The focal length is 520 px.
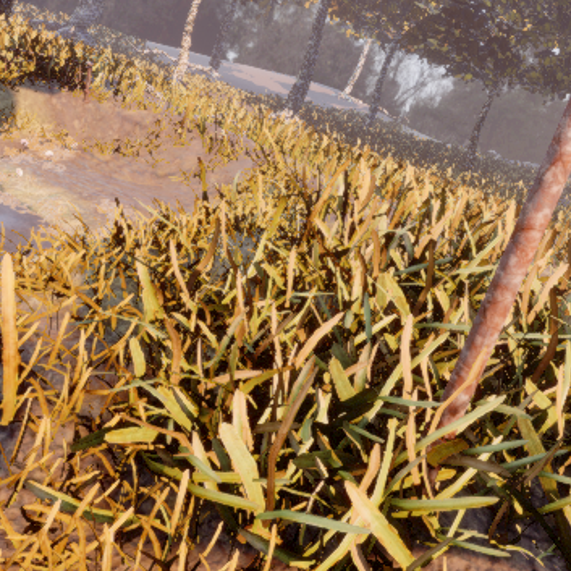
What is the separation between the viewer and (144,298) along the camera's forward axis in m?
4.29

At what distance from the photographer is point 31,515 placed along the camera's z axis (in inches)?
114

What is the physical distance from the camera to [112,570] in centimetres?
296

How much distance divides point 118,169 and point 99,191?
7.87ft

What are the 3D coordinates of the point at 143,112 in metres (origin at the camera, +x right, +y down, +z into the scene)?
(-3.80, -4.72, 13.58)

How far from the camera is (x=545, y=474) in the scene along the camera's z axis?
3.21 metres

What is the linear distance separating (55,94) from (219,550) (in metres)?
12.6

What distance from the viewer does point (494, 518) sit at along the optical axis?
11.6 feet

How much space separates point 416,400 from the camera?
10.8ft

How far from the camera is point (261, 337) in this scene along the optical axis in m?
4.17

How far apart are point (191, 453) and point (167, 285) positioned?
2.29 meters

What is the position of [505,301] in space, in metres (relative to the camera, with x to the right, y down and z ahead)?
(1.27, 0.07, 2.96)

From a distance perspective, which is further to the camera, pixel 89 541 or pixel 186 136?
pixel 186 136

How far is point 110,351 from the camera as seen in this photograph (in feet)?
13.2

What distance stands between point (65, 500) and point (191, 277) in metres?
1.98

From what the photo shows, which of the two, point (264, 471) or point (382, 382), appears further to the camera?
point (382, 382)

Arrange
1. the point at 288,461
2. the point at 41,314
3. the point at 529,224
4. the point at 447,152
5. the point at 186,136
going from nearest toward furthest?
the point at 529,224 → the point at 288,461 → the point at 41,314 → the point at 186,136 → the point at 447,152

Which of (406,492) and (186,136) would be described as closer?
(406,492)

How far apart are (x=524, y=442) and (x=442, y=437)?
0.46 meters

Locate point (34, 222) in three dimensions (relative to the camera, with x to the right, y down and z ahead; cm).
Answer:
(-401, -109, 856)

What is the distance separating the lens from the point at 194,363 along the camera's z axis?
4456mm

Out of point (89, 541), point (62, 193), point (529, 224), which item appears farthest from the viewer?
point (62, 193)

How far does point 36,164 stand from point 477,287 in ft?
30.4
